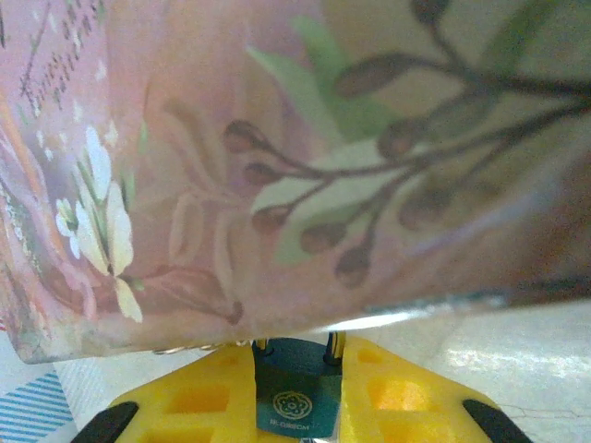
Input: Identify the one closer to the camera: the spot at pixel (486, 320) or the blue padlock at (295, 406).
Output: The blue padlock at (295, 406).
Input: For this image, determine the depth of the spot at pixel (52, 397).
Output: 56.3 cm.
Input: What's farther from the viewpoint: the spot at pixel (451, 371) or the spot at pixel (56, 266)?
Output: The spot at pixel (451, 371).
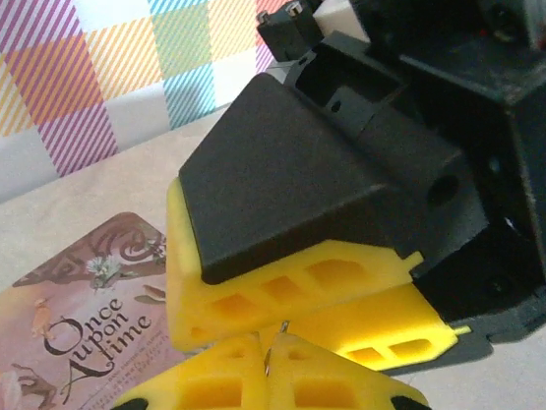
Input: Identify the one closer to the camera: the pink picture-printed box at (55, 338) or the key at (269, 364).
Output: The key.
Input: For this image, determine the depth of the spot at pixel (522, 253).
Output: 8.0 cm.
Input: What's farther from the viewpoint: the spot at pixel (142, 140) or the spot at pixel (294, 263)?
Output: The spot at pixel (142, 140).
